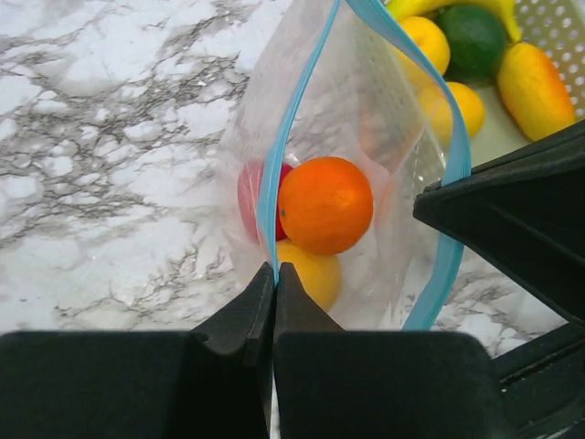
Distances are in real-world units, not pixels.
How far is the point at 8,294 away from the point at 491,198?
423 millimetres

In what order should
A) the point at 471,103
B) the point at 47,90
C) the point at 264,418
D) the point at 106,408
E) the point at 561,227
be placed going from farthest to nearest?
the point at 47,90 > the point at 471,103 > the point at 561,227 > the point at 264,418 > the point at 106,408

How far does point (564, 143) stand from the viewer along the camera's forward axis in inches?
4.62

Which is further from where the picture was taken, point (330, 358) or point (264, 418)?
point (264, 418)

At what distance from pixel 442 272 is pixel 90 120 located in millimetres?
383

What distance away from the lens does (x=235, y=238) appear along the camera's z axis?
36.9cm

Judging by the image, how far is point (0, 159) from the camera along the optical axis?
368 mm

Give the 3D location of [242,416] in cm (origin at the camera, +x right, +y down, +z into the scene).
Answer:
(-0.9, 3.4, 6.2)

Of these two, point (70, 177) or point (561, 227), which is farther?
point (70, 177)

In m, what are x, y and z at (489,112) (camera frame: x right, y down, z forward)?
(0.230, -0.132, 0.422)

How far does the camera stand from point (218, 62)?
1.329 feet

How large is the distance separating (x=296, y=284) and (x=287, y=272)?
0.01 meters

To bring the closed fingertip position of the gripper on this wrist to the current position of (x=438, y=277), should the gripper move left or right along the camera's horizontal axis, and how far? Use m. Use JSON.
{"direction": "right", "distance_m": 0.078}

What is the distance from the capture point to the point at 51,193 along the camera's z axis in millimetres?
367

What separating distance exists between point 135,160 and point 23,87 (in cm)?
14.7

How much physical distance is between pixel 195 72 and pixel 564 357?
516mm

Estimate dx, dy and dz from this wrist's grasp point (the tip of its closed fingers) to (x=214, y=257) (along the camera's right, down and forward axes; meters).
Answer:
(-0.077, 0.016, 0.222)

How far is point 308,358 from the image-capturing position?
0.103 ft

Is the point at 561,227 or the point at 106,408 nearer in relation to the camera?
the point at 106,408

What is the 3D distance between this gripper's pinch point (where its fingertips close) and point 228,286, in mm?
232

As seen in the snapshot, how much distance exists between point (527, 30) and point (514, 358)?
1.216 feet

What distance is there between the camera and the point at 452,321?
383mm

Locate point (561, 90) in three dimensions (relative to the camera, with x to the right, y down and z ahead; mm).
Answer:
(281, -141, 374)

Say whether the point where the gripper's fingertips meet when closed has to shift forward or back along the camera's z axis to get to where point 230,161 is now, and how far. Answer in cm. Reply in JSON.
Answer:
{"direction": "forward", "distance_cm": 22.8}

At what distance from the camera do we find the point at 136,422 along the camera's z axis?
0.03 metres

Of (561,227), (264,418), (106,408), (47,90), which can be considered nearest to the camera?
(106,408)

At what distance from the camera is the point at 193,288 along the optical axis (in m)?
0.36
